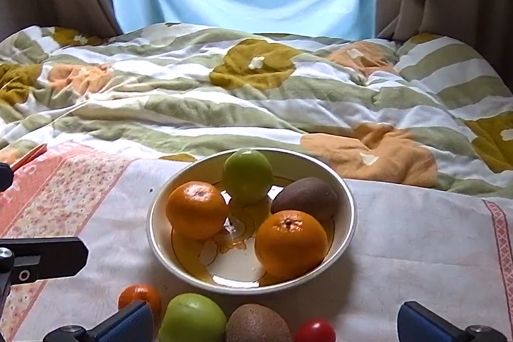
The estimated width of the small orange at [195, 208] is 5.5 centimetres.
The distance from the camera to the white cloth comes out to 37.3 centimetres.
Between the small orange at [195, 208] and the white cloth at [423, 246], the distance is 22.5 centimetres.
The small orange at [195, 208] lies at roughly 35.5 centimetres from the camera.
